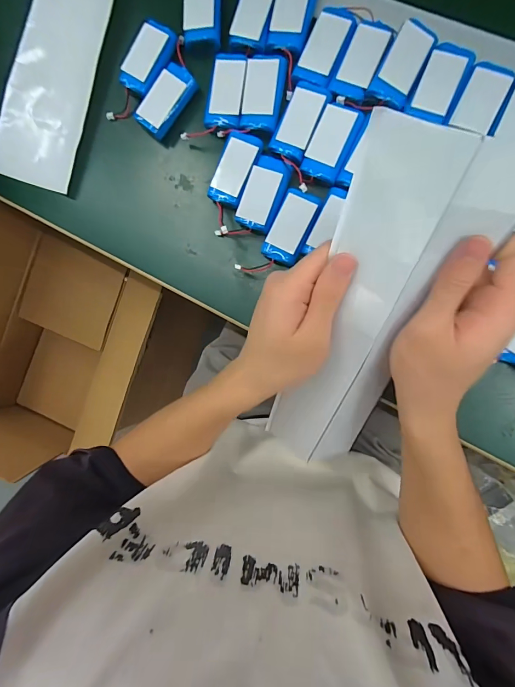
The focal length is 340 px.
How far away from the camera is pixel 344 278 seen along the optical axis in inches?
8.74

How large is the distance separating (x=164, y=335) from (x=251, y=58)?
604 mm

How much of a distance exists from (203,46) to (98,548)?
17.61 inches

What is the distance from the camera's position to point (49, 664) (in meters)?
0.170

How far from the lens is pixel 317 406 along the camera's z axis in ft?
1.023

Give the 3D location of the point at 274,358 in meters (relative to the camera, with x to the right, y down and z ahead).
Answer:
(0.012, 0.010, 0.244)

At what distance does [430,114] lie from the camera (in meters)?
0.297

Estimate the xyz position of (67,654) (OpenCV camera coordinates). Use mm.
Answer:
(-97, 160, 174)

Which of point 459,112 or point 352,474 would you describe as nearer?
point 459,112

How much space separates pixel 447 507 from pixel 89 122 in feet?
1.656

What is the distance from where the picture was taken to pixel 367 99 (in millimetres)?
310

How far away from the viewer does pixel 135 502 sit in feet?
0.897

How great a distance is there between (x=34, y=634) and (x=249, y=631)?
116 mm

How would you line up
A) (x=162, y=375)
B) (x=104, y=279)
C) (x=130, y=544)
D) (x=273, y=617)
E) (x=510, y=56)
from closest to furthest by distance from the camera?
(x=273, y=617)
(x=130, y=544)
(x=510, y=56)
(x=104, y=279)
(x=162, y=375)

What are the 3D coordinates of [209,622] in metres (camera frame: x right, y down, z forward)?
(-0.028, 0.164, 0.200)

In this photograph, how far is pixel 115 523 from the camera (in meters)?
0.242

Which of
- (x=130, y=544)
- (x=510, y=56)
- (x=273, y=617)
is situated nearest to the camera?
(x=273, y=617)

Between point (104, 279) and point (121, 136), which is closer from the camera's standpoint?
point (121, 136)

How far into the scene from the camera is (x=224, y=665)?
179 millimetres

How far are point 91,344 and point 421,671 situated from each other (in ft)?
2.116

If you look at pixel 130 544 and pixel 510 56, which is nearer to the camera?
pixel 130 544

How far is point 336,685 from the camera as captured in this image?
178mm

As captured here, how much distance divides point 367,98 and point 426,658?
43.3cm
